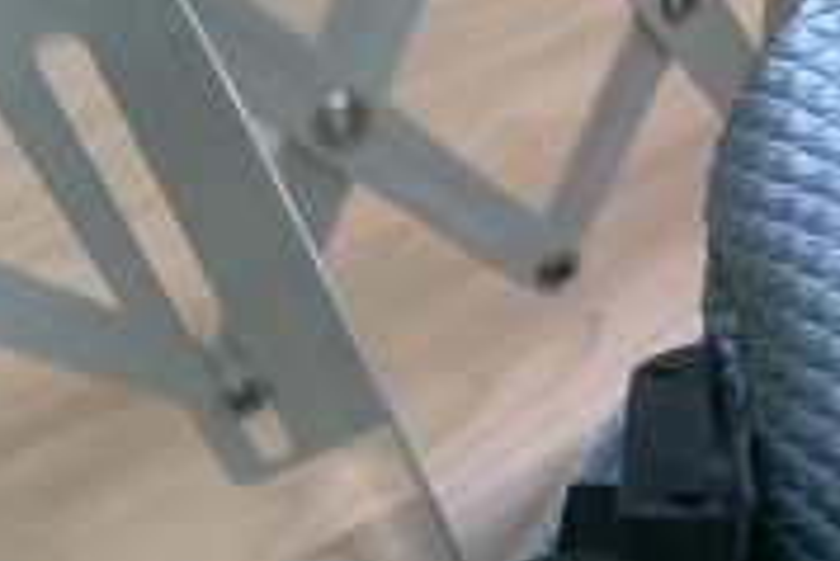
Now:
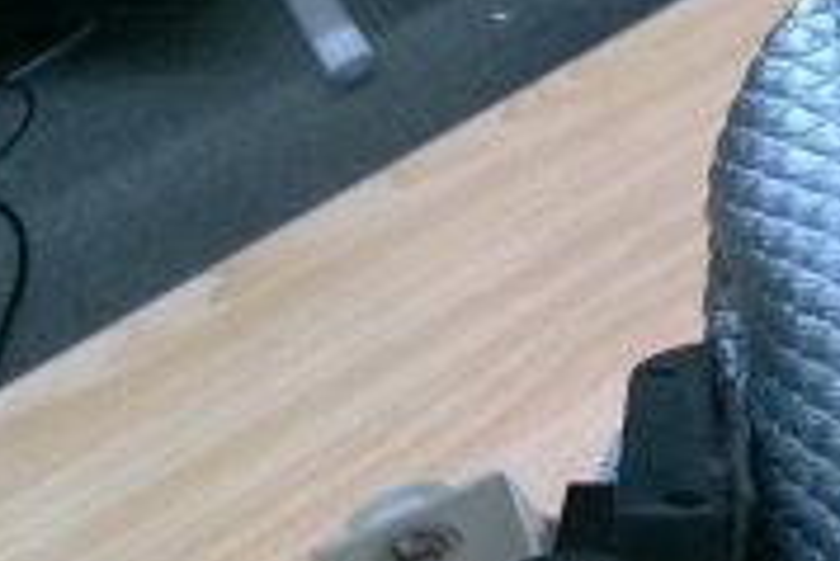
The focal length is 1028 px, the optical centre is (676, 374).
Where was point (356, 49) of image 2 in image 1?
hidden
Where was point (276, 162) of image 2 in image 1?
out of view
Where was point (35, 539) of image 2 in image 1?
out of view
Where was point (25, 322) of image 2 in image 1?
out of view
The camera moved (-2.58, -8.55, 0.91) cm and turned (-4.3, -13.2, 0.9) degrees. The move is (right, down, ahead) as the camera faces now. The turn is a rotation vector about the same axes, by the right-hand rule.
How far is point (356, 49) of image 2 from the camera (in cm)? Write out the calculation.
In image 1: hidden, so can't triangulate
Estimated depth ≈ 138.5 cm
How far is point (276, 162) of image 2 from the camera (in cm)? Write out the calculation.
In image 1: out of view, so can't triangulate
Estimated depth ≈ 133.5 cm
